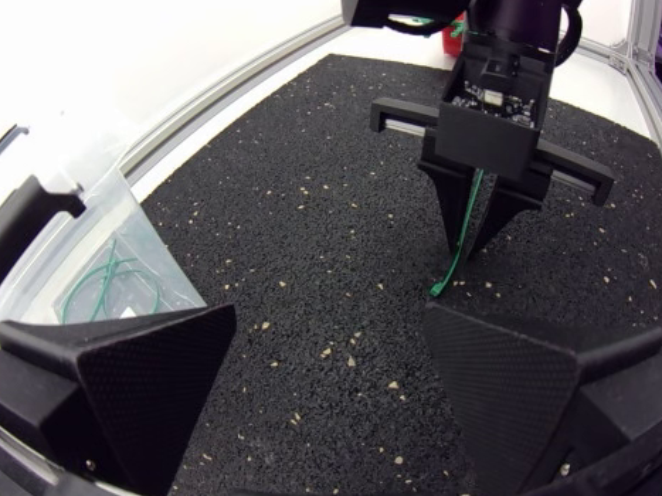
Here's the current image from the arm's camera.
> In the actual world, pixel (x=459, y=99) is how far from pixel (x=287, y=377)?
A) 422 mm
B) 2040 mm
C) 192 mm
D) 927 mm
C)
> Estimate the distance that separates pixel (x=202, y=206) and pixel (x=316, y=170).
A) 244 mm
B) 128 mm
B)
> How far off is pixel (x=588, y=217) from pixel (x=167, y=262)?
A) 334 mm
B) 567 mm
A)
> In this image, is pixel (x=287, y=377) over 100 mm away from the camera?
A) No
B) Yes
B)
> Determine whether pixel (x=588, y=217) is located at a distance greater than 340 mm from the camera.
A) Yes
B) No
B)
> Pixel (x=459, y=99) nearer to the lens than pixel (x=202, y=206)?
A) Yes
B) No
A)
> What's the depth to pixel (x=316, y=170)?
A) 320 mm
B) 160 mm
A)
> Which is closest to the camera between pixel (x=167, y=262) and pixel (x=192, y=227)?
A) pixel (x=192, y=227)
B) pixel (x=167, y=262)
B)
